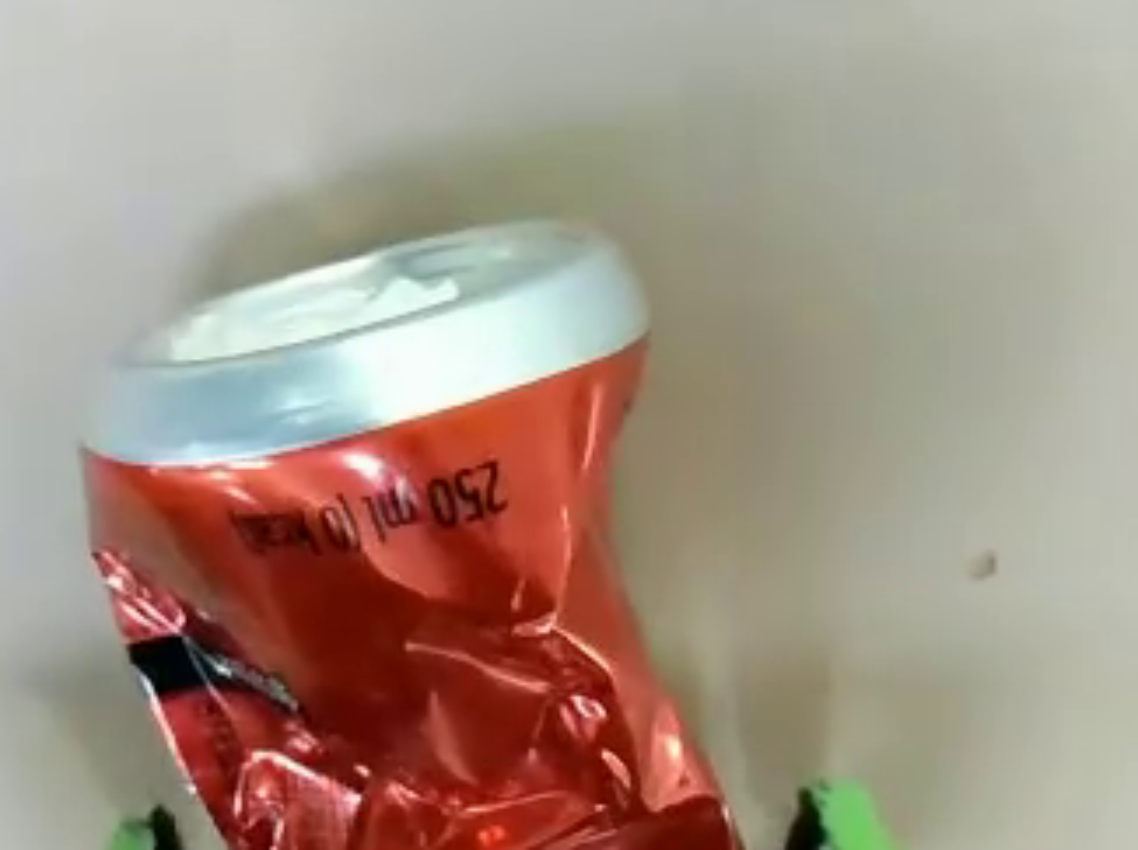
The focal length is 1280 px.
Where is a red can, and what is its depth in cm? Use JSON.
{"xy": [351, 463], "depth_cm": 9.9}
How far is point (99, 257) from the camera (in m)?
0.131
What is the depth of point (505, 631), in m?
0.108
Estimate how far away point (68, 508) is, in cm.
14.2
